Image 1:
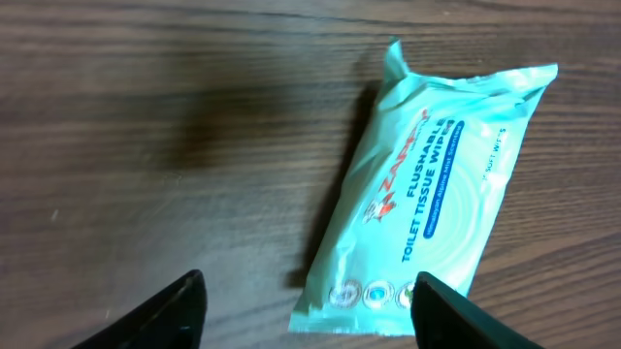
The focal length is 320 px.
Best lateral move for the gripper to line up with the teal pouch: right.
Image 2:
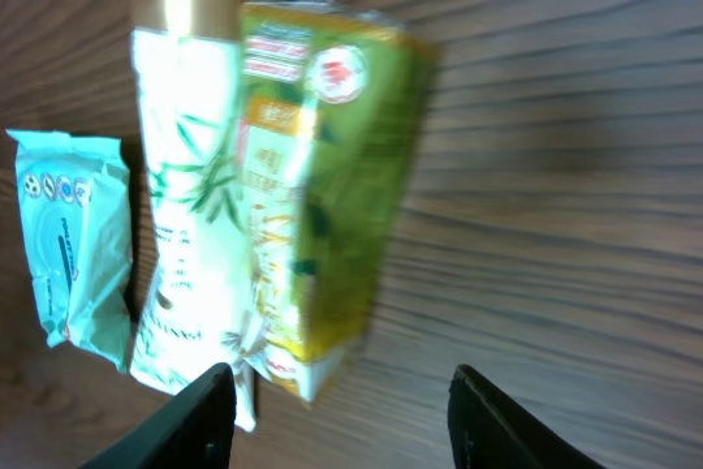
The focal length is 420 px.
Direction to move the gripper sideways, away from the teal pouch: right.
